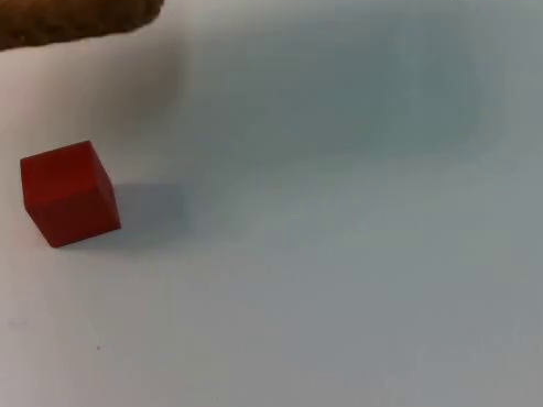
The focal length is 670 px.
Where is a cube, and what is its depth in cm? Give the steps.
Location: (68, 191)
Opposite edges: (55, 150), (81, 240)
Apparent size = sqrt((81 - 55)^2 + (240 - 150)^2) = 94 px
True size ≈ 6.7 cm
Distance from the camera = focal length * true size / apparent size = 670 * 6.7 / 94 = 47.8 cm
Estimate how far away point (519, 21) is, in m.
0.639
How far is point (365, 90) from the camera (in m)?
0.586
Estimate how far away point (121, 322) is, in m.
0.447
